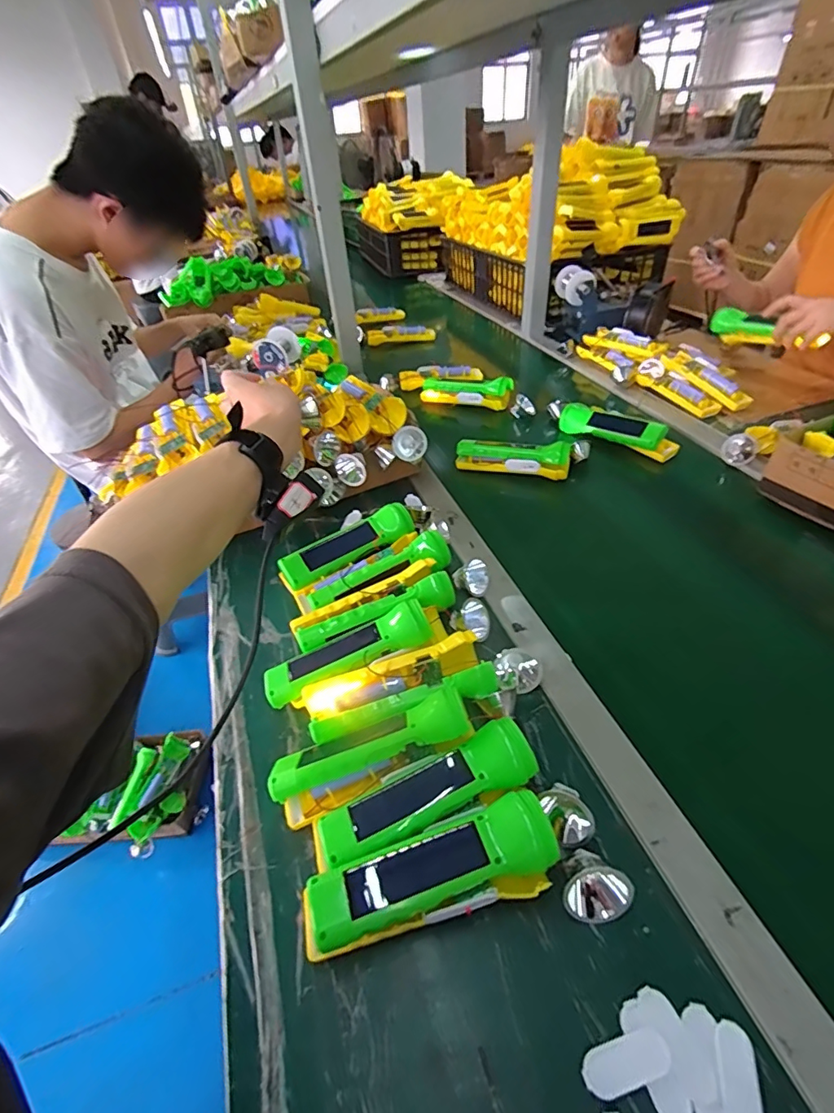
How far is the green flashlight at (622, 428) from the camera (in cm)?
78.9
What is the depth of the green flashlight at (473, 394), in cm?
92.1
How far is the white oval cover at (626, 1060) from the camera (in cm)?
27.8
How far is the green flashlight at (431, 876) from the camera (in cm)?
33.8
